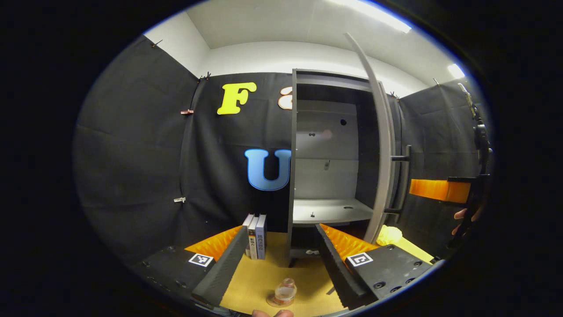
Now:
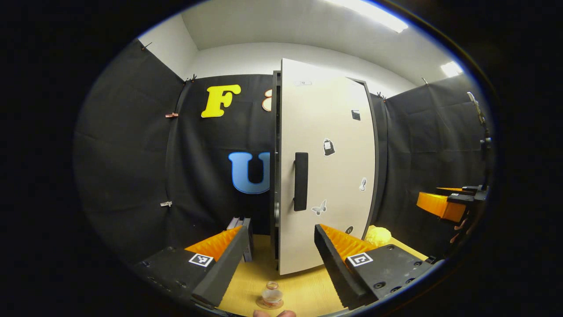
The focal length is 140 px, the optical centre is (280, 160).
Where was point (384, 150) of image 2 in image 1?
[398, 150]
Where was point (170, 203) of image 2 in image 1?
[184, 199]
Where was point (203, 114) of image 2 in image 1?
[219, 111]
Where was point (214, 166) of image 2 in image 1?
[230, 162]
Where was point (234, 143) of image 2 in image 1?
[250, 140]
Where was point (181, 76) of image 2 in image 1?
[195, 73]
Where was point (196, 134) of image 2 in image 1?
[212, 131]
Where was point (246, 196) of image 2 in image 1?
[261, 193]
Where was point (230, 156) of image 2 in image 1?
[246, 152]
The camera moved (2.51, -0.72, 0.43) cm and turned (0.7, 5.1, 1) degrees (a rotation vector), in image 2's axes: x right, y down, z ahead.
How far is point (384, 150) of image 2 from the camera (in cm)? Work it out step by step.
Same point in image 1: (398, 150)
Lens distortion: too large to triangulate
Estimated depth ≈ 93.7 cm
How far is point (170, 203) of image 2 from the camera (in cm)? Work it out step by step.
Same point in image 1: (184, 199)
Lens distortion: too large to triangulate
Estimated depth ≈ 72.2 cm
